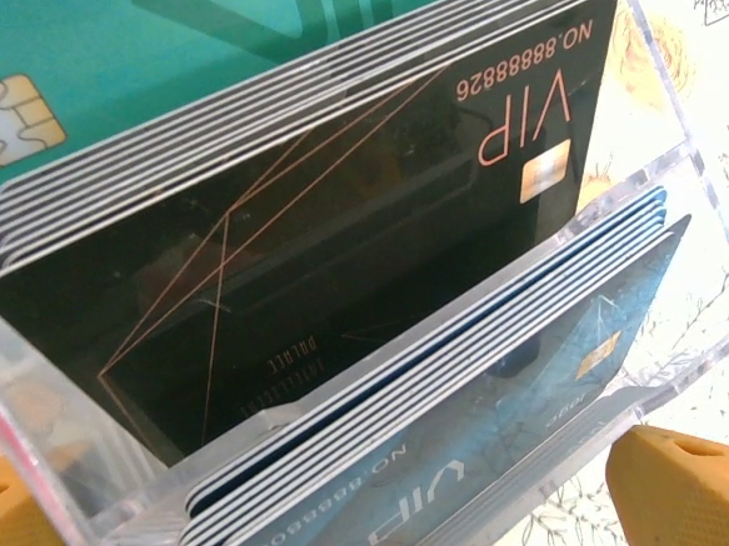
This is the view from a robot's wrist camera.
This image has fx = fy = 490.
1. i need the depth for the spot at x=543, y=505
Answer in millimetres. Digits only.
119
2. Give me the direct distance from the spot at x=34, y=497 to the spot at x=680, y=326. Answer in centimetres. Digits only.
15.2
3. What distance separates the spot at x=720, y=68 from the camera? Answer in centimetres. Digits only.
15.7
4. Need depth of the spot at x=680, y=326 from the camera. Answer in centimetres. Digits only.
13.7
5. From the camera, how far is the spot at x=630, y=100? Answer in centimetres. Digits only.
14.6
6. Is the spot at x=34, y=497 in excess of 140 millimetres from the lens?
No
